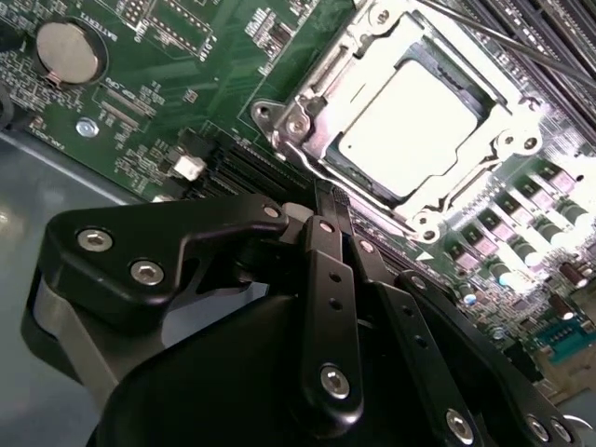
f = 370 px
### So how far away from us is the thin metal rod at x=521, y=47 in this picture, in mm?
131 millimetres

### Give the 3D distance separating the cpu cover at x=326, y=88 and the thin metal rod at x=521, y=47. Give it in mm.
72 millimetres

### For this image, is the cpu cover at x=326, y=88 less than 300 millimetres away from the camera?
Yes

### 310 millimetres: is the pale square chip at x=410, y=122 farther than that from the camera?
No

### Along the viewing direction, how far away is the surface at x=527, y=209, in mm?
163 millimetres

### Depth check: is the surface at x=52, y=124 in front of the surface at x=420, y=285 from the camera's point of view?
No

### Relative to the camera, is the surface at x=481, y=191 nearer than the surface at x=480, y=112?
No

### Between the surface at x=420, y=285 and the pale square chip at x=410, y=122, what's the distance, in mm?
61 millimetres

